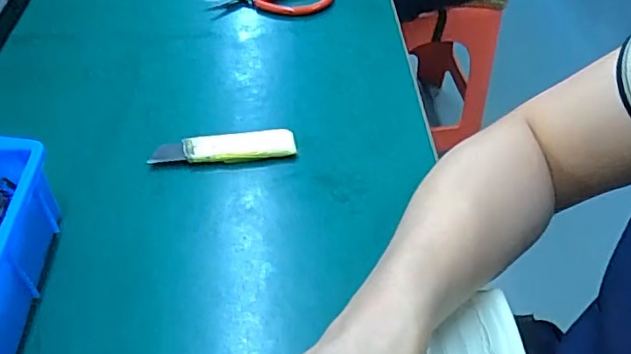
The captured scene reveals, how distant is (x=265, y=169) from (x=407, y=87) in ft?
0.521

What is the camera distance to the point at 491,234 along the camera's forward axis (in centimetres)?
32.3

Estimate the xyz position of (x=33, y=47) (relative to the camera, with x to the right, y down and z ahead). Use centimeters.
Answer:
(-25.1, -11.5, 50.0)

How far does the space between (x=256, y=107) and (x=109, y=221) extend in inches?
5.79

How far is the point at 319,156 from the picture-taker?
42.8 cm

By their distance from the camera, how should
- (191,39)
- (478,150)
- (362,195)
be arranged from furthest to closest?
(191,39), (362,195), (478,150)

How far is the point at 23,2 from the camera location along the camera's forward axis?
537 millimetres

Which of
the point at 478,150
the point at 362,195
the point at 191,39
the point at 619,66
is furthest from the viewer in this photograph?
the point at 191,39

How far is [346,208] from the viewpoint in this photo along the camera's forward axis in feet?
1.306

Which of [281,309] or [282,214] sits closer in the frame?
[281,309]

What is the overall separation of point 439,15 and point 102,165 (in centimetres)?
85.8

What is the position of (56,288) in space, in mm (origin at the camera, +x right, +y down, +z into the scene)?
(-160, 69, 347)

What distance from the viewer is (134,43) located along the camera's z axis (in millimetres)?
516

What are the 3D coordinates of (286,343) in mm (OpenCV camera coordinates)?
(-17, 97, 329)

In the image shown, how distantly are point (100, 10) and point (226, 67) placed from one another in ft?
0.534

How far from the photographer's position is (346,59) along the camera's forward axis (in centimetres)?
50.9

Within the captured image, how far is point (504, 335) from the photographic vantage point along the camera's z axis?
12.66 inches

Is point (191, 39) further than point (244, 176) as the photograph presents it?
Yes

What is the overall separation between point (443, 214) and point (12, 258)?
0.785 feet

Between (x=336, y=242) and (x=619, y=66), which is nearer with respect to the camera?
(x=619, y=66)

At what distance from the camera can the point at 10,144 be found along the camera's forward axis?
1.110 feet

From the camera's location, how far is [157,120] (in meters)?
0.442

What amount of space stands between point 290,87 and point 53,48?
218 millimetres
